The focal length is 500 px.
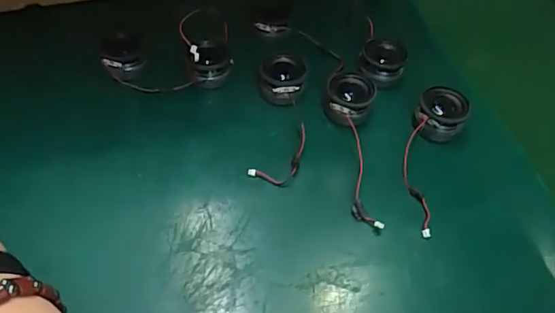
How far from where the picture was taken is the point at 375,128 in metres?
0.388

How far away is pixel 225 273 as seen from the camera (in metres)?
0.313

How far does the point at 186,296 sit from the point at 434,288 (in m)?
0.155

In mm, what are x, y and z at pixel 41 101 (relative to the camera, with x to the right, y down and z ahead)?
(-196, -45, 412)

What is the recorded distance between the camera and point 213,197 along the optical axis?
0.346 metres

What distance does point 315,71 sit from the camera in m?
0.408

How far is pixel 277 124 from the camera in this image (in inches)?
15.20

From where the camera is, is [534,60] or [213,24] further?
[534,60]

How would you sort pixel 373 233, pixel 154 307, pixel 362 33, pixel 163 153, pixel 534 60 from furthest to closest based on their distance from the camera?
pixel 534 60, pixel 362 33, pixel 163 153, pixel 373 233, pixel 154 307

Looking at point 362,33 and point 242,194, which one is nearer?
point 242,194

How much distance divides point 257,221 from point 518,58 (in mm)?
452

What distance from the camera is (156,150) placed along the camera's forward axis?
1.209 ft

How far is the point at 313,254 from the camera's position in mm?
326

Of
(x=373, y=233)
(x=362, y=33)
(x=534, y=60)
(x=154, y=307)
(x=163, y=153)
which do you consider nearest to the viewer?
(x=154, y=307)

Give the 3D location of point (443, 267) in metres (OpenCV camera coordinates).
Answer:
(0.107, 0.072, 0.322)

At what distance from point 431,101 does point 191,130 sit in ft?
0.610

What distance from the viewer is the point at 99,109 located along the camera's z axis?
15.53 inches

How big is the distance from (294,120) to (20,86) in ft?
0.775

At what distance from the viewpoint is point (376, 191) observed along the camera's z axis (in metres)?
0.351

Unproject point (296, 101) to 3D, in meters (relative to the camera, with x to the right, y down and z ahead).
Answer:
(0.015, -0.044, 0.398)

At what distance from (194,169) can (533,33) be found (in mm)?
470

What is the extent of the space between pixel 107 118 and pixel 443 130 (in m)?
0.258
